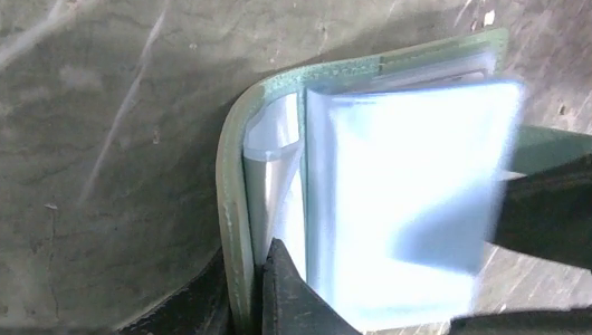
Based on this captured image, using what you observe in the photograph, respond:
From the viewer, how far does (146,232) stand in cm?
12.9

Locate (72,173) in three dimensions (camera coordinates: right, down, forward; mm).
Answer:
(-52, 1, 109)

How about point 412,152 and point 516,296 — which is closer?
point 412,152

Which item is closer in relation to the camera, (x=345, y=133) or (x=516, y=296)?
(x=345, y=133)

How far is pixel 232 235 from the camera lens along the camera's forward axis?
0.113 m

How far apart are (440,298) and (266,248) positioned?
0.084 meters

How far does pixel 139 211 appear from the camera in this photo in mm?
124

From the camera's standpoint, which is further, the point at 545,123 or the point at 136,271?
the point at 545,123

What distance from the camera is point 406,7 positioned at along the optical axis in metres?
0.160

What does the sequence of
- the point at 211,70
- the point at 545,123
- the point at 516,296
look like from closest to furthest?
the point at 211,70 < the point at 545,123 < the point at 516,296

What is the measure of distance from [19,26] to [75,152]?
0.029 metres

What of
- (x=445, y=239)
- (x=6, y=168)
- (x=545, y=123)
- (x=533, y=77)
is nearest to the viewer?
(x=6, y=168)

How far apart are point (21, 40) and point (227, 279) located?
0.063 m

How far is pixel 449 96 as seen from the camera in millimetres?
139

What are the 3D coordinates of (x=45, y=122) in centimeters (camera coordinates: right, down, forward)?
(-5.4, -1.0, 10.1)

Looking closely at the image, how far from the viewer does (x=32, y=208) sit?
0.106 m

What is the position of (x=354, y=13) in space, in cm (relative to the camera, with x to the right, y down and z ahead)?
(1.7, -4.6, 14.7)

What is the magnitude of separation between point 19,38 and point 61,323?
7.3cm

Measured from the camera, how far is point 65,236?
0.373 feet

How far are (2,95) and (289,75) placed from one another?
7.4 centimetres

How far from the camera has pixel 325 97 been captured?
0.466 ft

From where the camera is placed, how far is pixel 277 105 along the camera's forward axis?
0.462 ft

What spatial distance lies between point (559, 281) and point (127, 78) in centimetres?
43.7
